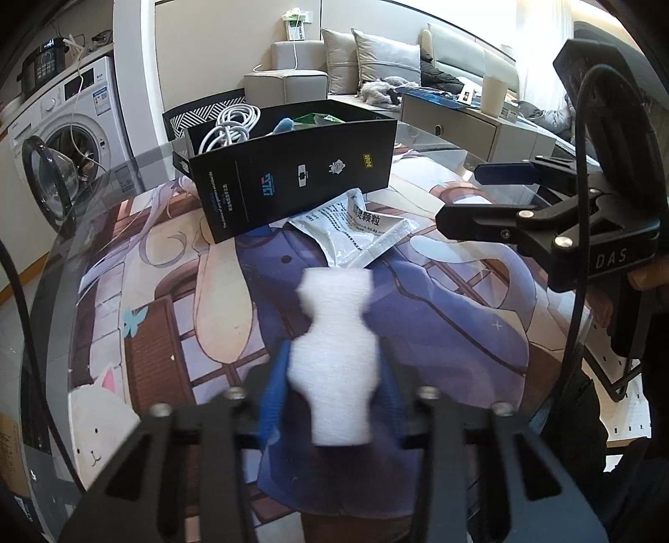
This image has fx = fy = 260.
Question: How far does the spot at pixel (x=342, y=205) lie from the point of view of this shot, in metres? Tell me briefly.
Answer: Looking through the camera, the spot at pixel (x=342, y=205) is about 0.209 m away.

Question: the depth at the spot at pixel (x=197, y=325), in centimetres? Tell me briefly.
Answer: The spot at pixel (x=197, y=325) appears at a camera distance of 13.9 cm.

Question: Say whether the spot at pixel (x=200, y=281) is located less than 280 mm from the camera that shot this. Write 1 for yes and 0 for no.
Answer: 1

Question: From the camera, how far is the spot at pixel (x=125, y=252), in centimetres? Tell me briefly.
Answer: The spot at pixel (x=125, y=252) lies at roughly 18.3 cm from the camera.

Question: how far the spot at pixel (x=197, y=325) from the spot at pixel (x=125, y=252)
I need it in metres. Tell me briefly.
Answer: Going straight from the spot at pixel (x=197, y=325) to the spot at pixel (x=125, y=252) covers 0.133 m.

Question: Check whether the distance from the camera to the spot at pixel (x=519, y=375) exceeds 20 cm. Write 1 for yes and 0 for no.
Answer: 0

